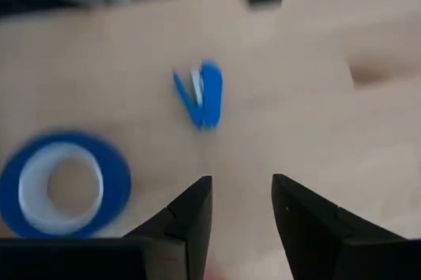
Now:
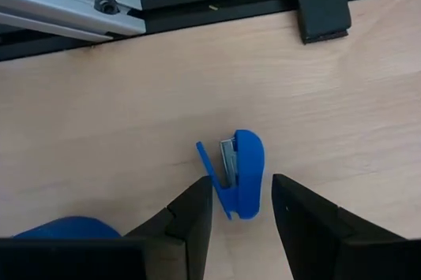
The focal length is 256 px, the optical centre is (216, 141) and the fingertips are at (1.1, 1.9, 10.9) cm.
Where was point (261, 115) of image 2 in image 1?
[220, 53]
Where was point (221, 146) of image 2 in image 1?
[191, 75]
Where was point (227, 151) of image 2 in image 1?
[196, 78]
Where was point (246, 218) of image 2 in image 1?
[210, 127]
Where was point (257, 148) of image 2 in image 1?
[218, 77]
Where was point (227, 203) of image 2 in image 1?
[196, 118]
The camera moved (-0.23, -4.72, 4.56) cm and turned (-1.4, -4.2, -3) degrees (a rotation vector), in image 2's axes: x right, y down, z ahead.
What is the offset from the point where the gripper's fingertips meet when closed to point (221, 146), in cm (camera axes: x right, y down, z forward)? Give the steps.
In image 1: (191, 75)
Lens distortion: small
Corrected for the turn = (191, 75) rotated by (1.4, 4.2, 3) degrees = (213, 68)
Parallax in y = 68 - 146 = -78 px
Pixels from centre = 68 - 141 = -73 px
Depth = (focal length * move down - pixels from centre * move ahead) / parallax = (256 * (-4.72) - (-73) * 4.56) / (-78) = (-1208.32 - (-332.88)) / (-78) = -875.44 / (-78) = 11.2 cm
Right of the camera = (x - centre x) * depth / focal length = (221 - 216) * 11.2 / 256 = 0.2 cm
Down from the camera = (y - centre y) * depth / focal length = (146 - 141) * 11.2 / 256 = 0.2 cm
From the fingertips = (right, down, depth) - fingertips = (0.2, 0.2, 11.2) - (1.1, 1.9, 10.9) = (-0.9, -1.7, 0.3) cm
Would closing now pinch that exact spot? maybe
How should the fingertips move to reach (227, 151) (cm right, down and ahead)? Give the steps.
In image 1: (196, 78)
Lens distortion: small
Corrected for the turn = (196, 78) rotated by (1.4, 4.2, 3) degrees = (218, 71)
Parallax in y = 71 - 151 = -80 px
Pixels from centre = 71 - 141 = -70 px
Depth = (focal length * move down - pixels from centre * move ahead) / parallax = (256 * (-4.72) - (-70) * 4.56) / (-80) = (-1208.32 - (-319.2)) / (-80) = -889.12 / (-80) = 11.1 cm
Right of the camera = (x - centre x) * depth / focal length = (227 - 216) * 11.1 / 256 = 0.5 cm
Down from the camera = (y - centre y) * depth / focal length = (151 - 141) * 11.1 / 256 = 0.4 cm
From the fingertips = (right, down, depth) - fingertips = (0.5, 0.4, 11.1) - (1.1, 1.9, 10.9) = (-0.6, -1.5, 0.2) cm
Would closing now pinch that exact spot? maybe
